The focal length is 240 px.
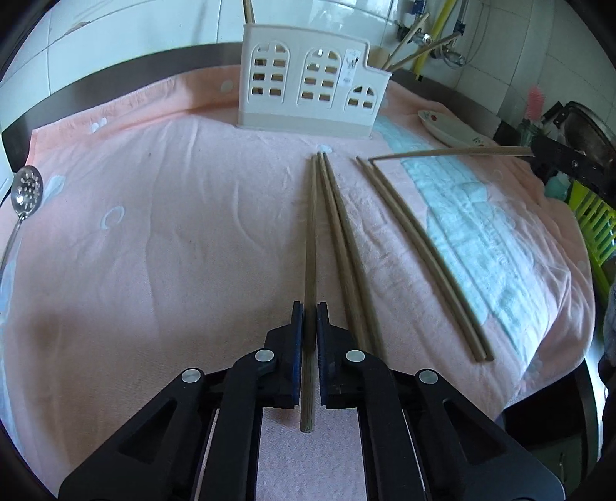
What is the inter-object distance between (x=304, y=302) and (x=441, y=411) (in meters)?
0.098

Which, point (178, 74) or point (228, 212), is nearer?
point (228, 212)

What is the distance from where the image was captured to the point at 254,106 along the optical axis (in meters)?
0.250

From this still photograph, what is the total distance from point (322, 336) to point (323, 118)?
0.274 metres

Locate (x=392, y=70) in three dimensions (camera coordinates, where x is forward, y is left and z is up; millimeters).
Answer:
(235, -110, 238)

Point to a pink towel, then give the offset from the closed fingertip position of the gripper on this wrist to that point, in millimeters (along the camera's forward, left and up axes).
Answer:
(154, 239), offset (11, 110, 42)

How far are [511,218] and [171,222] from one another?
428 mm

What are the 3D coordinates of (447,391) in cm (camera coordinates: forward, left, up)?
(5.2, -4.1, -4.2)

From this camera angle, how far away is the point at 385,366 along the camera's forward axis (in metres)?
0.067

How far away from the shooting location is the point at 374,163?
255 mm

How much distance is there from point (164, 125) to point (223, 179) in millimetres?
182

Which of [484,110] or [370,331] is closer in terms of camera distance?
[370,331]

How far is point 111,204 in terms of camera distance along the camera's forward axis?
0.153m

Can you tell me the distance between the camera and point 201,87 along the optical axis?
0.274 metres

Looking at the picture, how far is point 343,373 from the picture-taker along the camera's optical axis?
0.068m

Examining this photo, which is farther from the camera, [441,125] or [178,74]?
[441,125]

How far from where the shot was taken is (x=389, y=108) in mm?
443

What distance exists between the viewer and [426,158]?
1.032 feet
